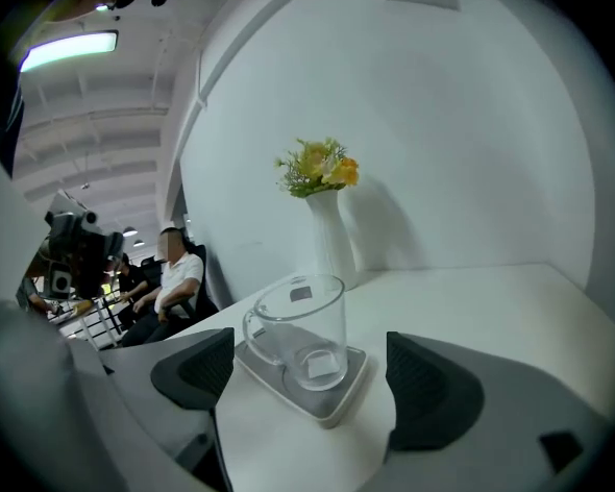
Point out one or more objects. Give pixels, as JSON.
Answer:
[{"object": "clear glass cup", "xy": [297, 329]}]

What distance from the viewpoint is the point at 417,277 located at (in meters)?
0.33

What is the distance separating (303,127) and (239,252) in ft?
2.52

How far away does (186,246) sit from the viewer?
3.441 feet

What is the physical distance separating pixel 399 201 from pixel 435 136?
183mm

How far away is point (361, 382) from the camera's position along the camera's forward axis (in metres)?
0.13

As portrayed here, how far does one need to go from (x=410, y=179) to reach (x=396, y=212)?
8.7 centimetres

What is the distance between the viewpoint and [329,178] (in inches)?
10.89

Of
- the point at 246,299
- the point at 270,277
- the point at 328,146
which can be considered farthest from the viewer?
the point at 270,277

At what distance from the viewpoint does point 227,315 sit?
14.93 inches

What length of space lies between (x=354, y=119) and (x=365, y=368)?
1.781ft

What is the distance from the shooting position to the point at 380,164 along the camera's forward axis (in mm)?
361

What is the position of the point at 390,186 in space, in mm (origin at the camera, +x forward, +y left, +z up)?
(363, -211, 154)

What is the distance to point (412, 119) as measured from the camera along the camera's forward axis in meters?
0.28

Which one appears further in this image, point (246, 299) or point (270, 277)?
point (270, 277)

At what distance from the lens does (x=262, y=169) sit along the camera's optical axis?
0.63 m

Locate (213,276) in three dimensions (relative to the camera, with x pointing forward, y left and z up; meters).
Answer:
(1.462, 0.971, -0.314)

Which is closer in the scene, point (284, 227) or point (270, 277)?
point (284, 227)
